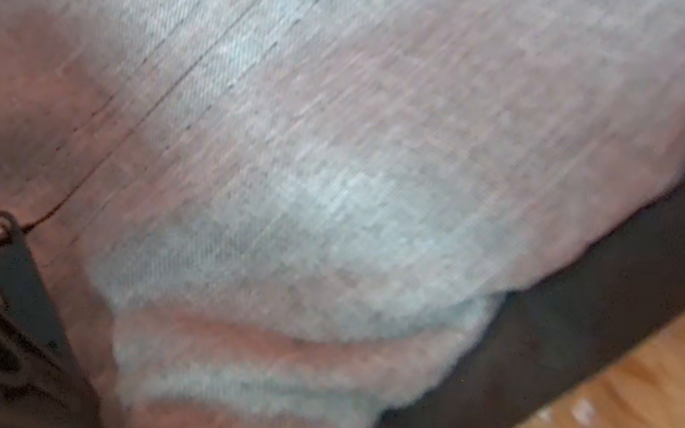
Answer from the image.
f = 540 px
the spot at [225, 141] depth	10.6cm.
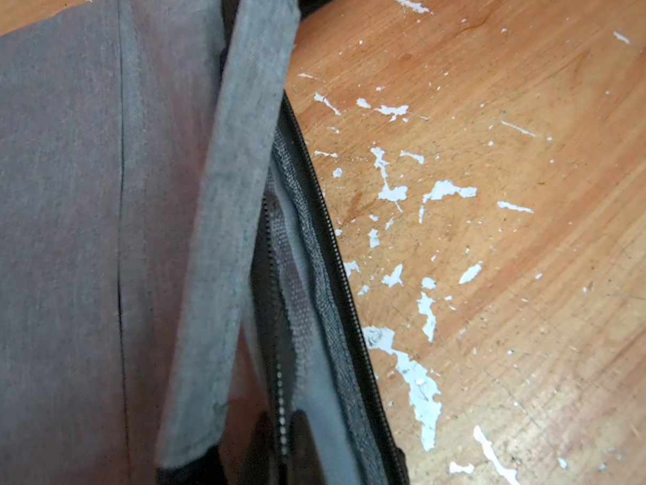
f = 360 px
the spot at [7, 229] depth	15.6cm.
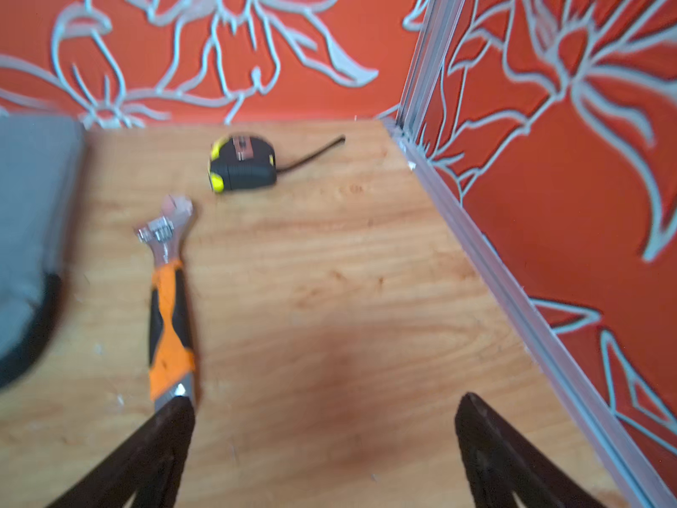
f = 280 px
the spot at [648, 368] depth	24.7cm.
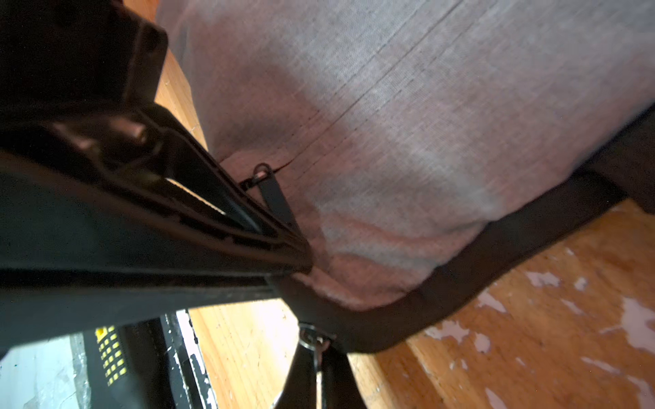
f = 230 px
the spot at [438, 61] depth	8.2cm.
